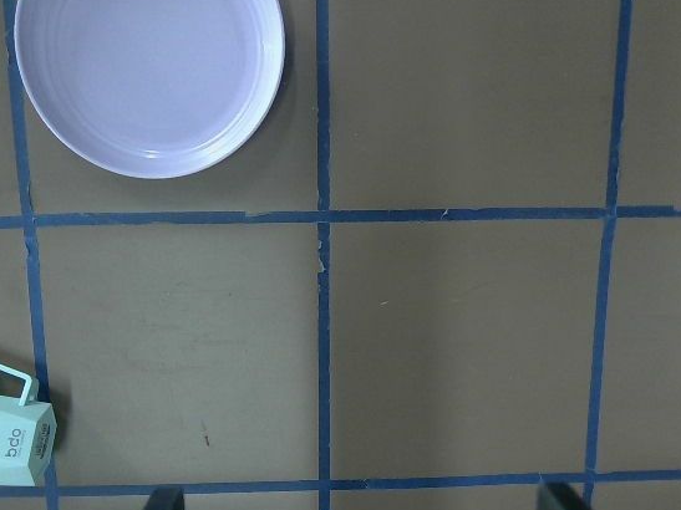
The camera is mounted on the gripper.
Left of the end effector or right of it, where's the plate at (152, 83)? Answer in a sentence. In the photo, the plate is found to the left of the gripper.
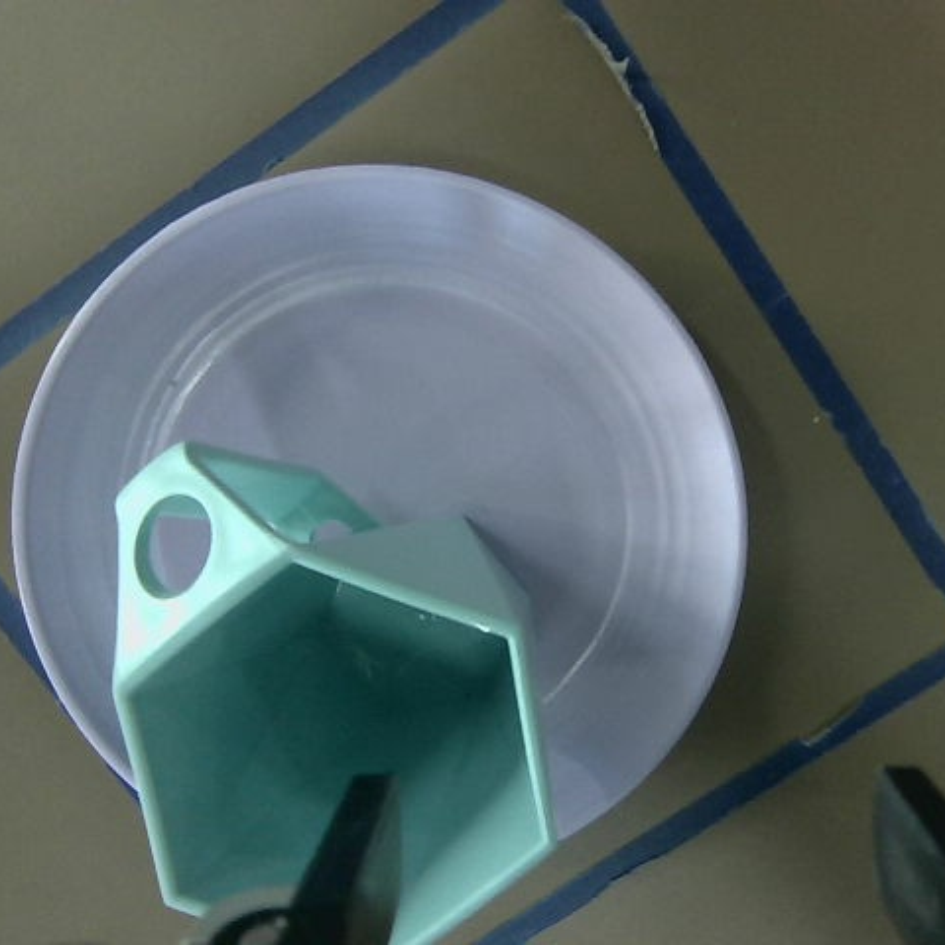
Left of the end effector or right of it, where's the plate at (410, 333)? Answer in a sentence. In the photo, the plate is found to the left of the gripper.
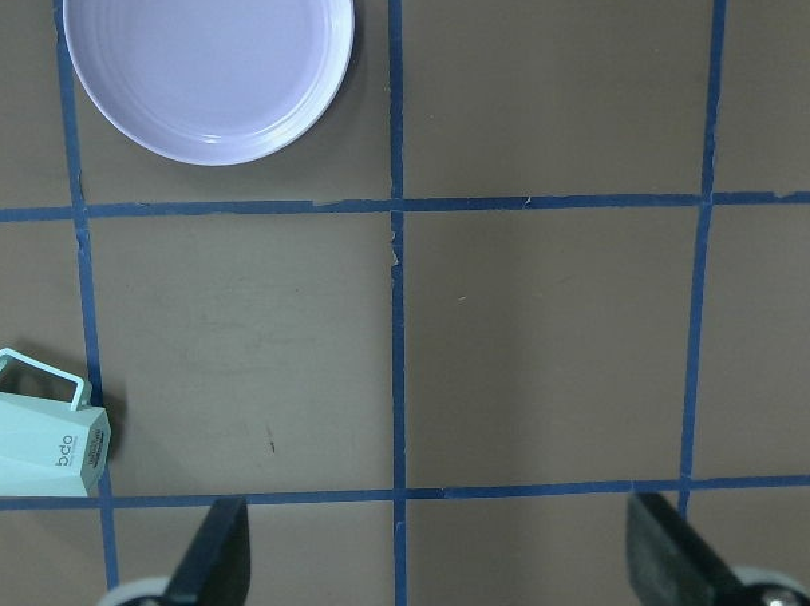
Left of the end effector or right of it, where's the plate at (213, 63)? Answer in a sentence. In the photo, the plate is found to the left of the gripper.
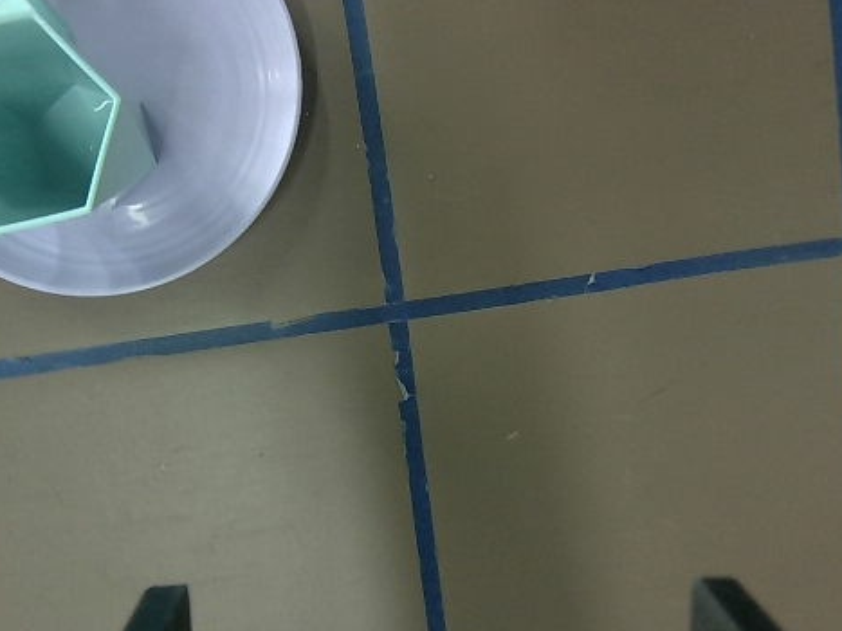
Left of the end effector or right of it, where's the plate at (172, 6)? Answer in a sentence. In the photo, the plate is found to the left of the gripper.
